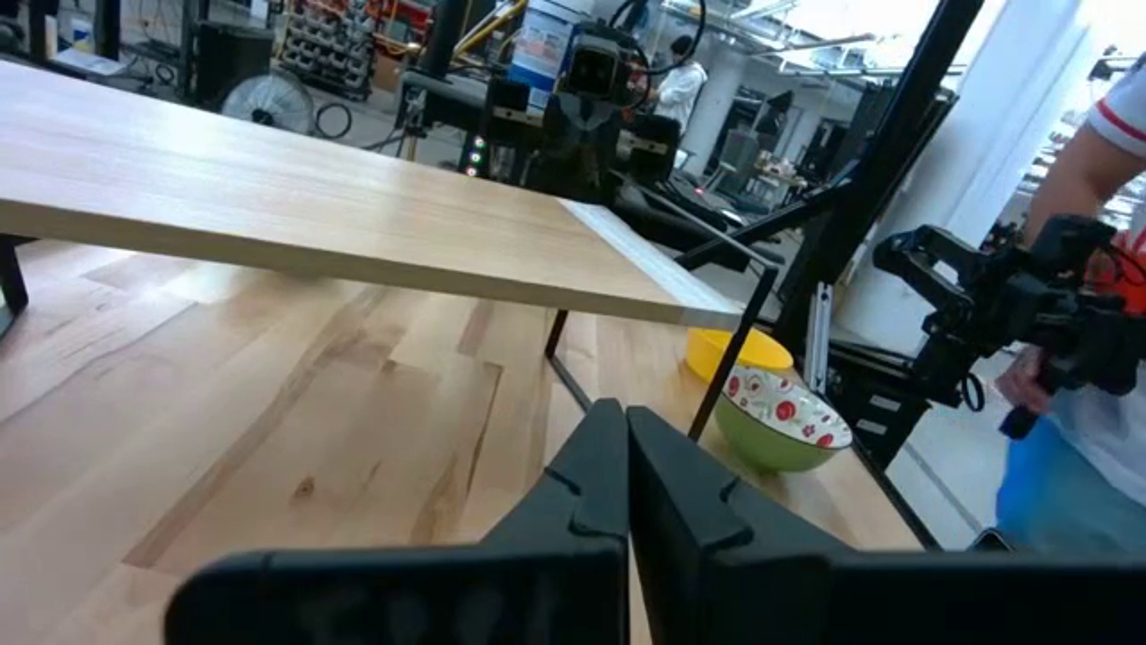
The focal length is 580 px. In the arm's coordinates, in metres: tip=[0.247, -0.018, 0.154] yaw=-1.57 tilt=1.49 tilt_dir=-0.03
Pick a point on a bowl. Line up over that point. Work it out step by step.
Bowl: pixel (785, 430)
Going straight down, the gripper lands: below the picture
Offset right in the picture ≈ 0.213 m
Offset up in the picture ≈ 0.294 m
Picture right, in the arm's axes = (cos(yaw), sin(yaw)) = (cos(-1.57), sin(-1.57)) = (0.001, -1.000)
Picture up, in the arm's axes = (-sin(yaw), cos(yaw)) = (1.000, 0.001)
Move = offset right × picture right + offset up × picture up = 0.213 × (0.001, -1.000) + 0.294 × (1.000, 0.001) = (0.294, -0.213) m
Goal = tip + move = (0.247, -0.018) + (0.294, -0.213) = (0.541, -0.231) m
Length of the move = √(0.294² + (-0.213)²) = 0.363 m
Lined up before moving (within 0.02 m)? 0.363 ≥ 0.02, so no
